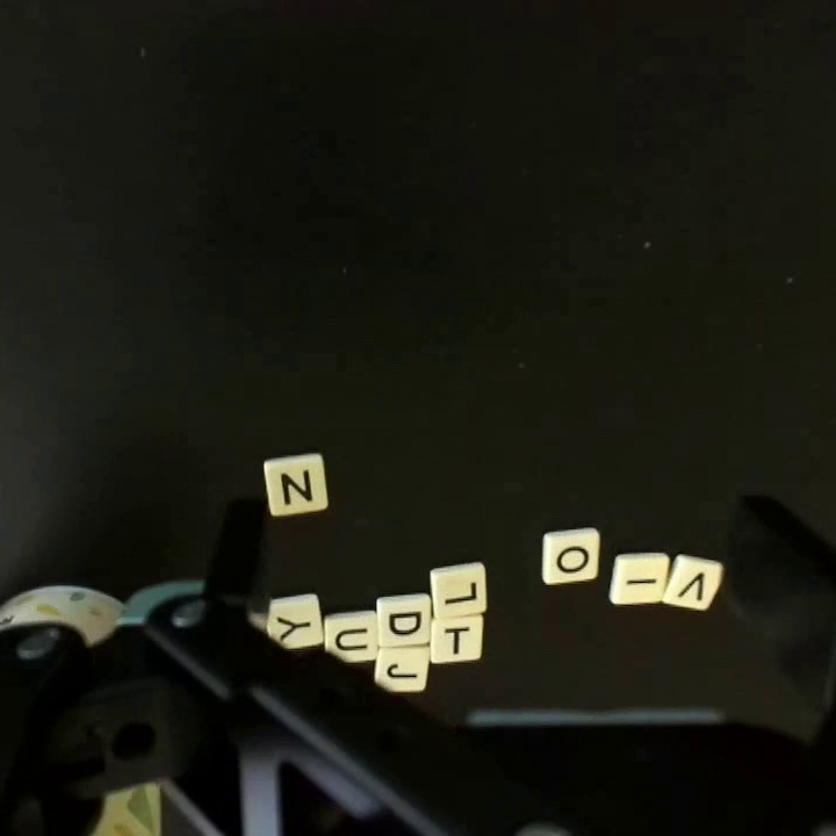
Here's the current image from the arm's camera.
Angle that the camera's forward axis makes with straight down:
24 deg
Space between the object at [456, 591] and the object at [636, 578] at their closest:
1.9 inches
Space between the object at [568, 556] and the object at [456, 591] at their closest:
0.8 inches
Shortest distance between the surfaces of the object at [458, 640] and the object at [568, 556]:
1.0 inches
